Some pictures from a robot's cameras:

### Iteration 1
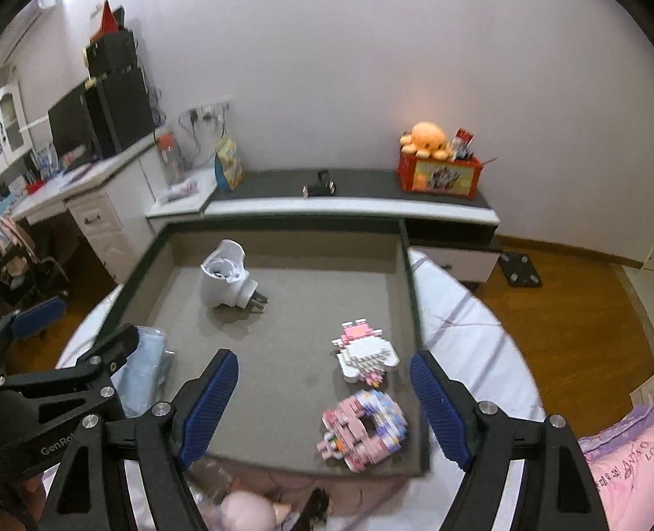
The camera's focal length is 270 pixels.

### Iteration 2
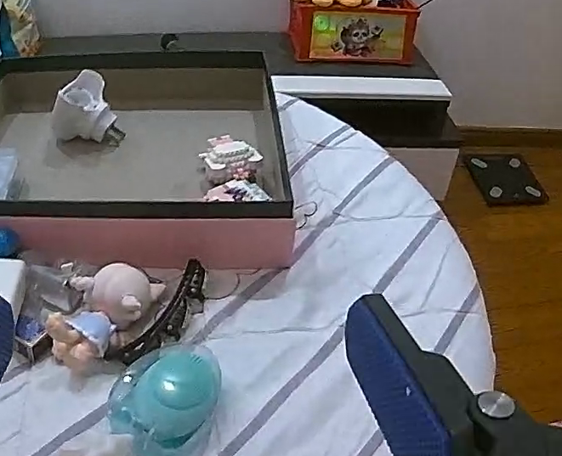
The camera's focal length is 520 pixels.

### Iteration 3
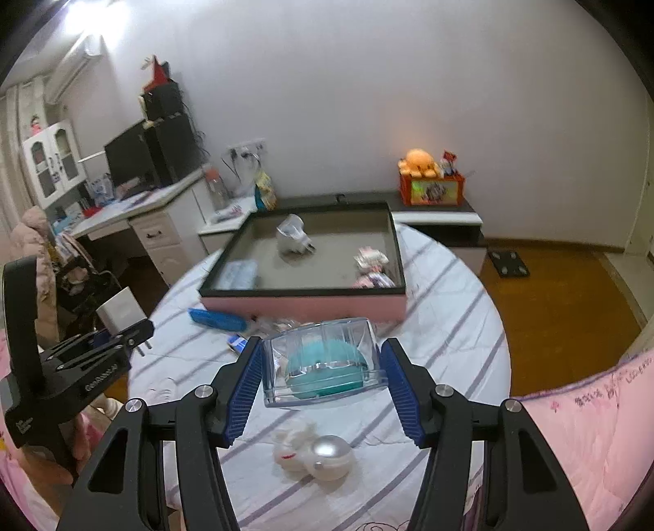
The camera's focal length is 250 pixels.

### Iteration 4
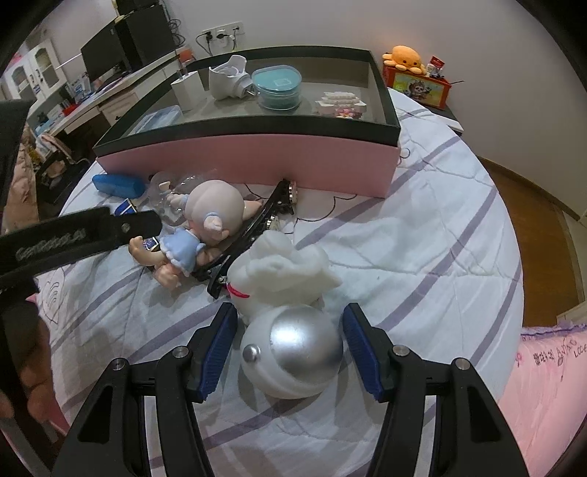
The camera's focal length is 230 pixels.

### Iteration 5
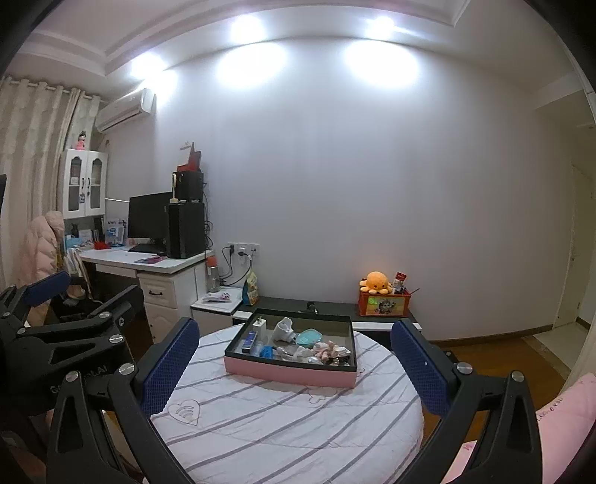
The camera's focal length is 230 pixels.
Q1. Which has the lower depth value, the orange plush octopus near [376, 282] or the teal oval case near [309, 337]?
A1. The teal oval case

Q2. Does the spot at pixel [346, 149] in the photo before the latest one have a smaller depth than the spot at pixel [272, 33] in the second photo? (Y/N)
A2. Y

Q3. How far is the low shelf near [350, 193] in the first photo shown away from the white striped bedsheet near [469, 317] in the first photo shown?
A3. ~33.9 inches

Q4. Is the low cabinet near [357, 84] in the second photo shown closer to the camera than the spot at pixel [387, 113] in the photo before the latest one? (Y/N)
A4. N

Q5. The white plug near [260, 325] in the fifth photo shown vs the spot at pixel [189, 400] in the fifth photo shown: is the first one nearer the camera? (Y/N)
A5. N

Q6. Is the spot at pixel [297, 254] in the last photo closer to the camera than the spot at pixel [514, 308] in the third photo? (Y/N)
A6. N

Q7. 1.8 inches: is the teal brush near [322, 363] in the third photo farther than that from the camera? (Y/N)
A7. Y

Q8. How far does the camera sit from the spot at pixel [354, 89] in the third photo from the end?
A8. ~39.8 inches

